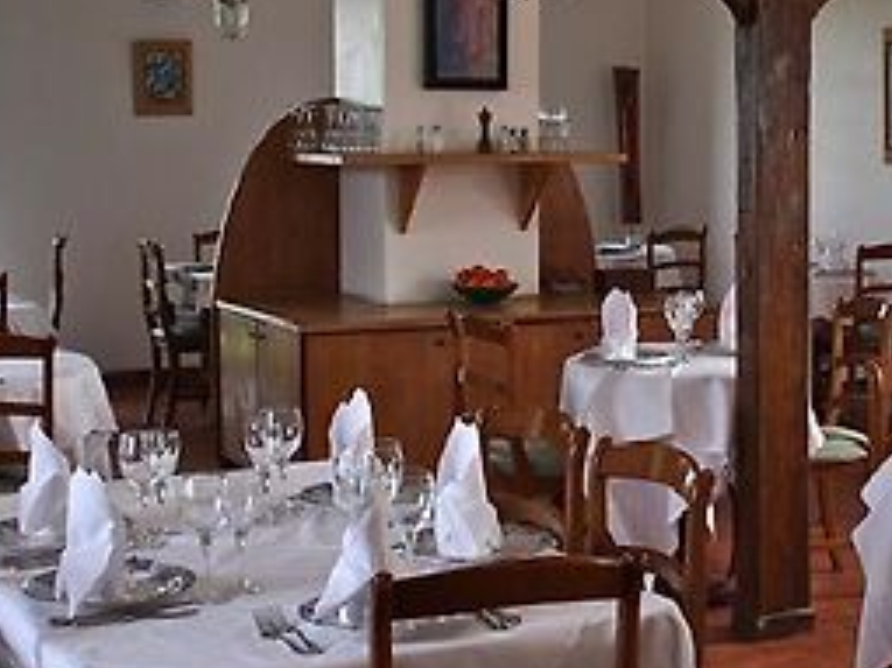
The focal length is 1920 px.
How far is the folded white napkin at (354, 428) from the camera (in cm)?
391.0
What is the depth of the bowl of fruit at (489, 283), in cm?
754.3
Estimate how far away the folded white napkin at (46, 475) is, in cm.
349.6
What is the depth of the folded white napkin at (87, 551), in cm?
310.4
